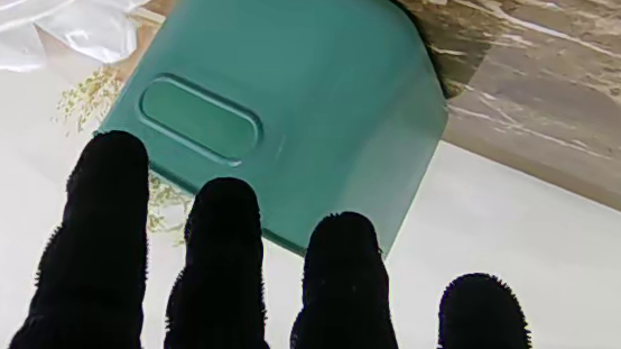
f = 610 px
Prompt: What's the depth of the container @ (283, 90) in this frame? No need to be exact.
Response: 32 centimetres

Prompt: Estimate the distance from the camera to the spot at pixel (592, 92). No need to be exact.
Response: 36 centimetres

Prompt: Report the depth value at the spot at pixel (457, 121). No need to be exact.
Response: 55 centimetres

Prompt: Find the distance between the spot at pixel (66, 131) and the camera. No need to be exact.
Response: 85 centimetres

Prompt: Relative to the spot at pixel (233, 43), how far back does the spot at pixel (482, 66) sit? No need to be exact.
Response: 5 centimetres

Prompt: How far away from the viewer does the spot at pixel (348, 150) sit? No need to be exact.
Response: 34 centimetres

